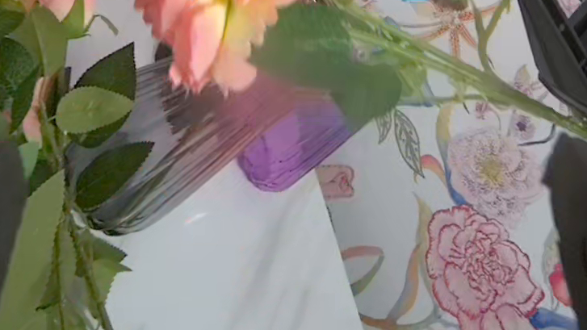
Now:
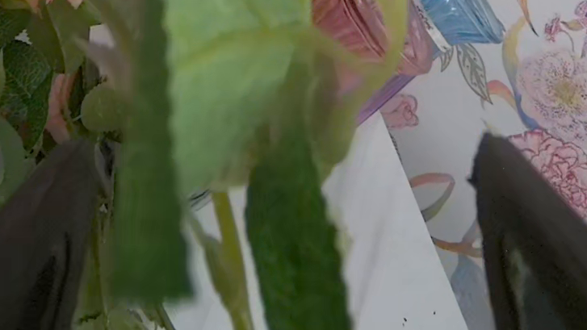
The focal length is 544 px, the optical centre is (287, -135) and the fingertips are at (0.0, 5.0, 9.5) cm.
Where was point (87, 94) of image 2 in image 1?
[62, 98]
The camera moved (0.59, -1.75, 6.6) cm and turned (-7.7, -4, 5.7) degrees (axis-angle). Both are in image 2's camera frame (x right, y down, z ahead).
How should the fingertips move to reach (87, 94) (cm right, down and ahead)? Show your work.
Match in image 1: (62, 98)
Lens distortion: small
Without the rotation = (62, 98) rotated by (7.7, 4, -5.7) degrees = (134, 29)
Shift in y = 29 − 94 = -65 px
Pixels from centre = 29 − (-135) = 164 px
Depth = (focal length × move down − pixels from centre × move ahead) ÷ shift = (544 × (-1.75) − 164 × 6.6) ÷ (-65) = (-952 − 1082.4) ÷ (-65) = -2034.4 ÷ (-65) = 31.3 cm
Right of the camera ≈ -11.5 cm
Down from the camera ≈ 12.4 cm
Offset = (right, down, depth) − fingertips = (-11.5, 12.4, 31.3) − (0.0, 5.0, 9.5) = (-11.5, 7.4, 21.8) cm
Between the fingers? no
